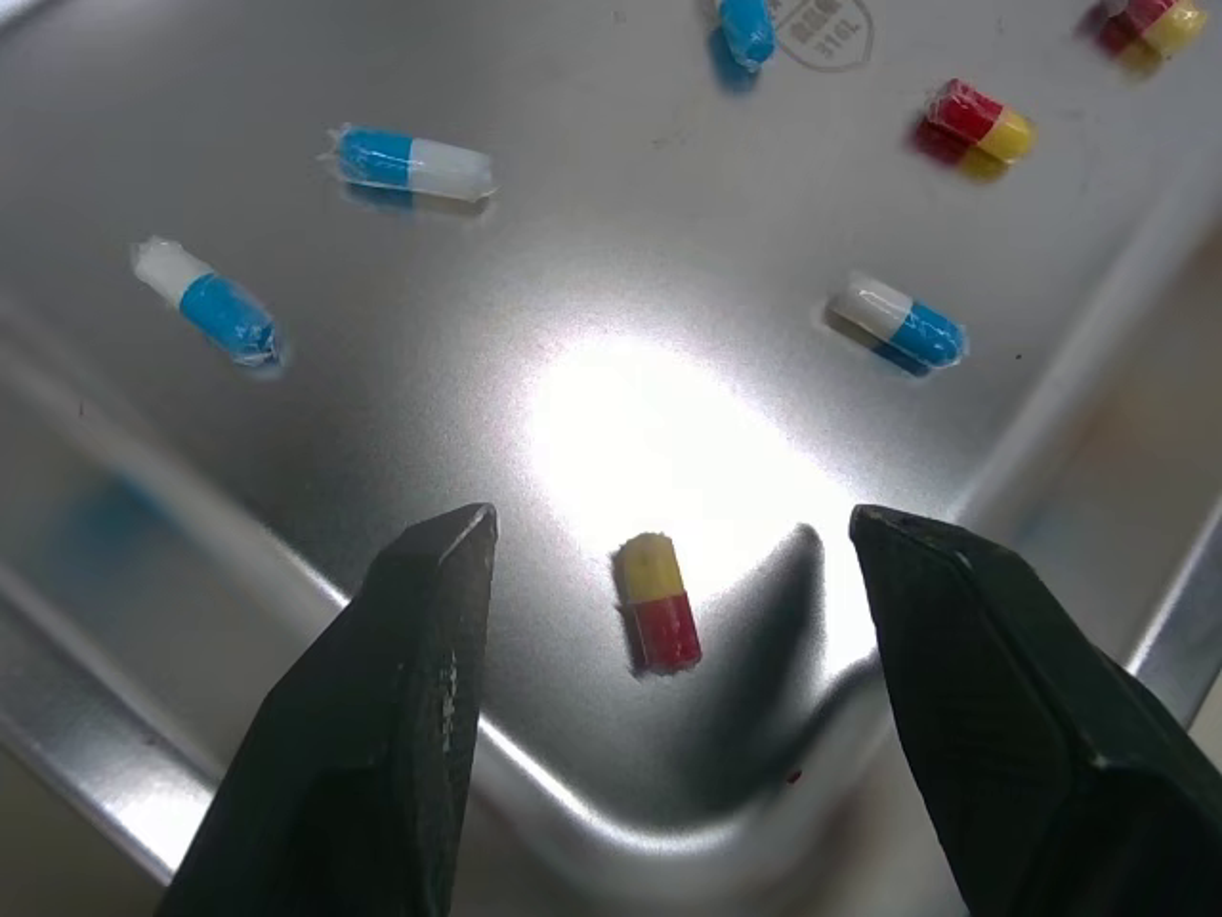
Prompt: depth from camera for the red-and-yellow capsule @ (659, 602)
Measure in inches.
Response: 4.0 inches

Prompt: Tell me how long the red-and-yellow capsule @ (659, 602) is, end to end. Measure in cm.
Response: 1.9 centimeters

